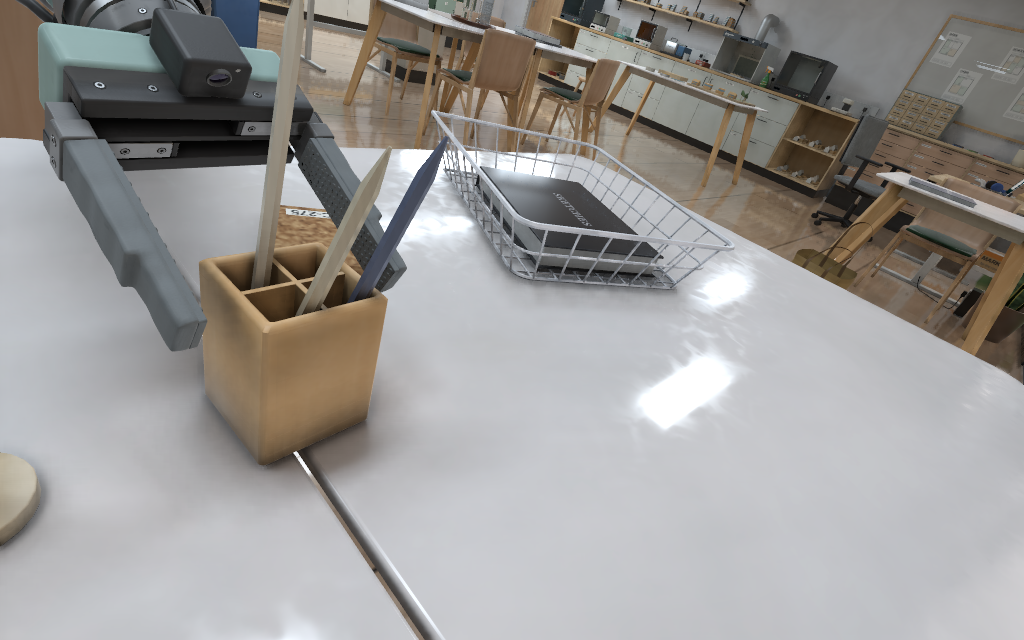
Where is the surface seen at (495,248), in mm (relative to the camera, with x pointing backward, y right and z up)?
(-556, -18, 78)

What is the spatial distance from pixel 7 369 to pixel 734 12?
8.199 m

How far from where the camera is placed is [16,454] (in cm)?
23.4

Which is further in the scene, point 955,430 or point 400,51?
point 400,51

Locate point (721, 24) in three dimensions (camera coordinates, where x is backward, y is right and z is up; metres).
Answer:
(-6.805, 2.786, 3.929)

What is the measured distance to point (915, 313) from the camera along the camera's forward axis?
3348 mm

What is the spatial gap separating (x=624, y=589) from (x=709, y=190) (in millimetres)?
5034

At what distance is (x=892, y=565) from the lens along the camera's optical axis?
0.330 meters

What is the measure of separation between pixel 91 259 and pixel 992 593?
2.134 ft

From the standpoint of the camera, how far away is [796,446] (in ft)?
1.347

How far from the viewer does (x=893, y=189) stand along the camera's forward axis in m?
2.677

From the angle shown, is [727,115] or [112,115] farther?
[727,115]

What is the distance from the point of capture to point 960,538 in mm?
371

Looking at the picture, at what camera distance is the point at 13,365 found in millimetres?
273

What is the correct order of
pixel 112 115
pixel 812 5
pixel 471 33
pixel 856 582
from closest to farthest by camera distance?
pixel 112 115
pixel 856 582
pixel 471 33
pixel 812 5

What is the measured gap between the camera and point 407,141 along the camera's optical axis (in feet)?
11.172

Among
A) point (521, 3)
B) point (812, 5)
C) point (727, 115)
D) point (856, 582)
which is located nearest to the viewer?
point (856, 582)

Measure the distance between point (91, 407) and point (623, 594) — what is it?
290 mm

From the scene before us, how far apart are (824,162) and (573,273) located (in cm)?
713.4

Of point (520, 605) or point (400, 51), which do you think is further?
point (400, 51)

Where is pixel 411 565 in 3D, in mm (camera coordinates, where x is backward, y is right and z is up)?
(-242, -48, -116)

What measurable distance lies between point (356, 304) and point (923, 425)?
0.550m

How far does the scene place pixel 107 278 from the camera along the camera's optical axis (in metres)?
0.350
